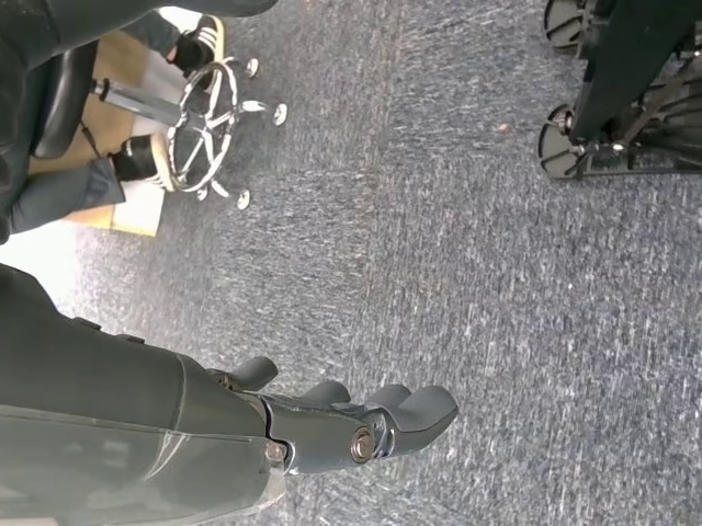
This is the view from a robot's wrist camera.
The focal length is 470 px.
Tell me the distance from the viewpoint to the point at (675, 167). Estimated at 56.2 cm.
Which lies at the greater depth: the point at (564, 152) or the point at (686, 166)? The point at (564, 152) sits farther back.
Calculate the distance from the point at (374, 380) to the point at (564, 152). roughly 47.8 cm
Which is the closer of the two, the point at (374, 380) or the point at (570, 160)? Closer: the point at (570, 160)
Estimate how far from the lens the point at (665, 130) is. Estimated at 57.0 cm.
